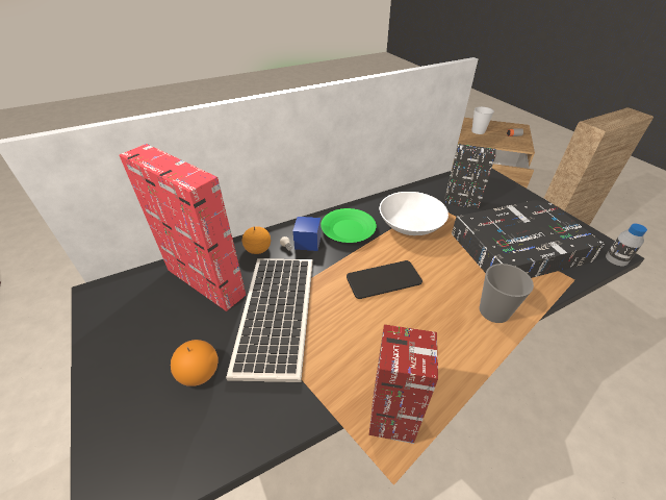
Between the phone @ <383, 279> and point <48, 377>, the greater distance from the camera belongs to point <48, 377>.
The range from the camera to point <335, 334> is 71.4 cm.
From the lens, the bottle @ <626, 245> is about 82.3 cm away.
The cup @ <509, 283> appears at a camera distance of 73.9 cm.
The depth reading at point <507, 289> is 74.7 cm.
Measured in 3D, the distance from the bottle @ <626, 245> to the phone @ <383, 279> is 55.5 cm.
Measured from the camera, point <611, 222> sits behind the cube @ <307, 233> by 146.1 cm.
